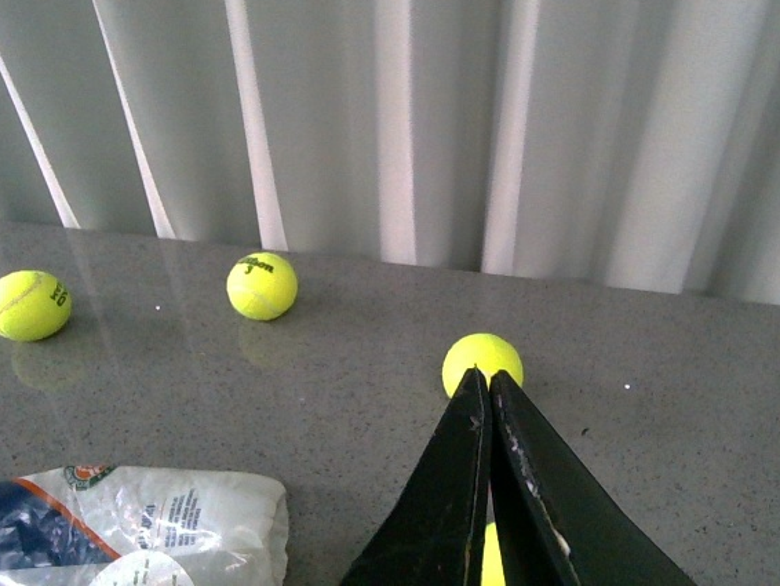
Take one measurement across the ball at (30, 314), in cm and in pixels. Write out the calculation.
Physical span ≈ 6.8 cm
Endpoints: (30, 270), (30, 341)
Apparent span = 341 - 270 = 71 px
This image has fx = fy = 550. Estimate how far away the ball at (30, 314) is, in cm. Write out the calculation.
Distance = focal length * physical span / apparent span = 550 * 6.8 / 71 = 52.7 cm
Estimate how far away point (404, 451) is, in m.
0.437
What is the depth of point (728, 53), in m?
0.508
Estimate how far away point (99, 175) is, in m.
0.706
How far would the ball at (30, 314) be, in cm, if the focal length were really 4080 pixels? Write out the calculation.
Distance = focal length * physical span / apparent span = 4080 * 6.8 / 71 = 390.8 cm
